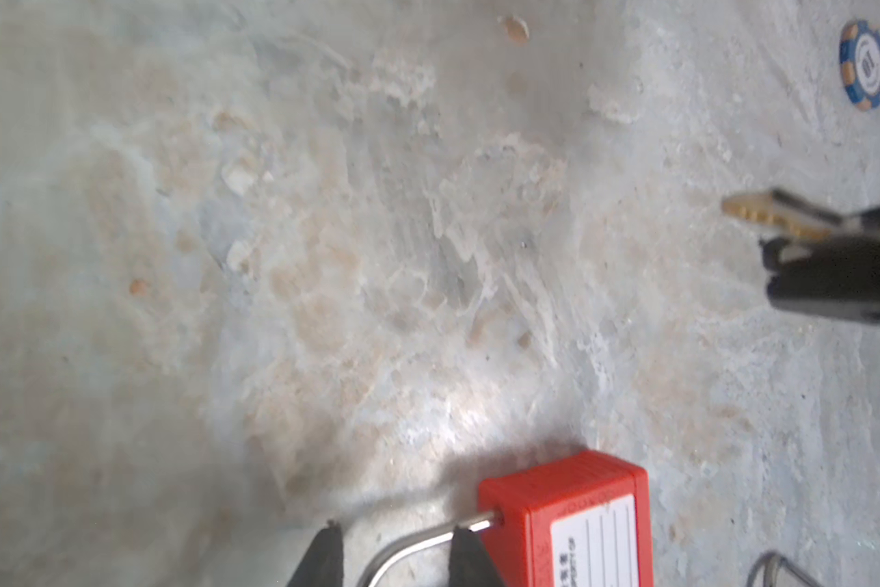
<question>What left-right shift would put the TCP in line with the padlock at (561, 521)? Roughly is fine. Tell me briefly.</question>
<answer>44 mm right, approximately.</answer>
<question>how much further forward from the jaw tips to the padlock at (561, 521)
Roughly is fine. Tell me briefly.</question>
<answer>Around 17 mm forward.</answer>
